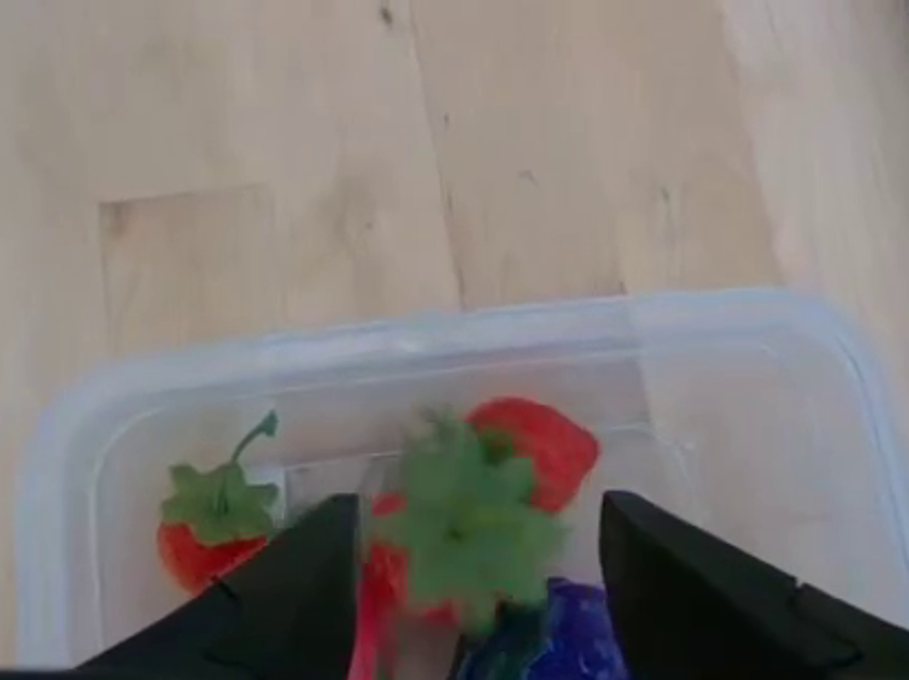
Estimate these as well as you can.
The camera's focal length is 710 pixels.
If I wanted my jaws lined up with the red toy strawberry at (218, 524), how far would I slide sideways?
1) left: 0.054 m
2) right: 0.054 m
1
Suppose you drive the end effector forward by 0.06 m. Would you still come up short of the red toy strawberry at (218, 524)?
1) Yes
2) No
2
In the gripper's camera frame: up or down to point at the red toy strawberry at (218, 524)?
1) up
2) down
2
